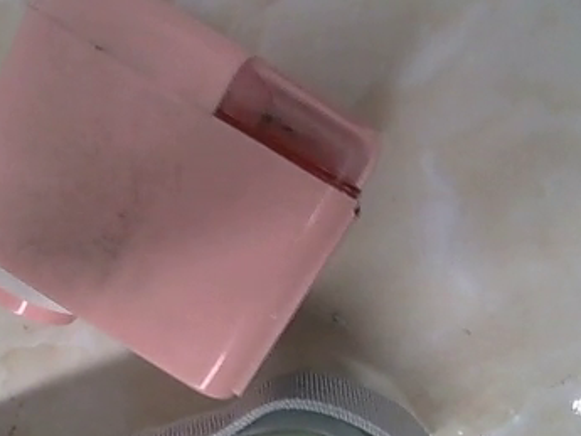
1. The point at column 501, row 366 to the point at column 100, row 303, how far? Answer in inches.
4.3 in
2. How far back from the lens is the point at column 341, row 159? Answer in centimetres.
Close to 13.3 cm.
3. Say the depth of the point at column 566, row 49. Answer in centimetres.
Around 17.2 cm.
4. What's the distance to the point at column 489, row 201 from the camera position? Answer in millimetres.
176 mm, roughly.
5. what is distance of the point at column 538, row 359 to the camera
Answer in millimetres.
Somewhere near 177 mm.
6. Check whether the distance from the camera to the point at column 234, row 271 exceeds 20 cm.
No
